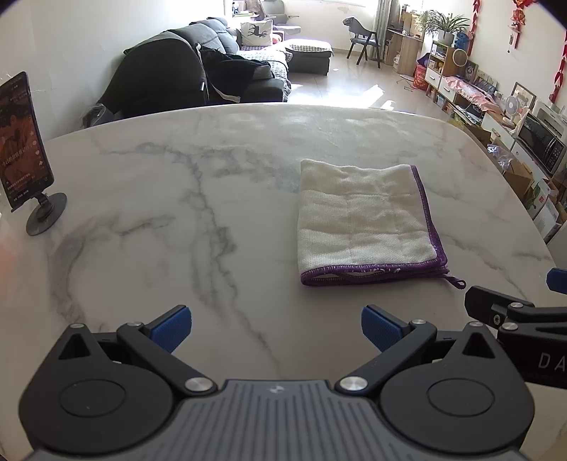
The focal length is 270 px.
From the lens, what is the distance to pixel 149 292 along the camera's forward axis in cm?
20.7

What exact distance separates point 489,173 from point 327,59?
3031mm

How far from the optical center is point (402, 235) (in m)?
0.233

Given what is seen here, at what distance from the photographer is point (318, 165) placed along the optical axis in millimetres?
273

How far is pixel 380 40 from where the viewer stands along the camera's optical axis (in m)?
3.212

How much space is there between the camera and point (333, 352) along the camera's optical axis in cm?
17.7

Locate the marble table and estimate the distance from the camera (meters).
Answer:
(160, 213), 0.264 meters

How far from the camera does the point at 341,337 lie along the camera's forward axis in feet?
0.604

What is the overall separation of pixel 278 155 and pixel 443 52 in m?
3.313

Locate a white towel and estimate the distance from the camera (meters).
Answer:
[364,220], 0.244 meters

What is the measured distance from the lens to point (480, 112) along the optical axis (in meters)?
1.705

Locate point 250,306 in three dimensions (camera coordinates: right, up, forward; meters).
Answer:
(-0.020, -0.049, 0.201)

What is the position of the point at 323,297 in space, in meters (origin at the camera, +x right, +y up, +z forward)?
(0.037, -0.042, 0.205)

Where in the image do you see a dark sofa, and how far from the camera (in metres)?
[198, 71], 0.828 metres

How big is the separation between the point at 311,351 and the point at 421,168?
0.956 feet

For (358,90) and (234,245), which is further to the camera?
(358,90)

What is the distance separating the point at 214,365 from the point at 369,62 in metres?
4.775

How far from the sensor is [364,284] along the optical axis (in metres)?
0.211

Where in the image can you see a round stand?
(46,216)

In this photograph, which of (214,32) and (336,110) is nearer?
(336,110)
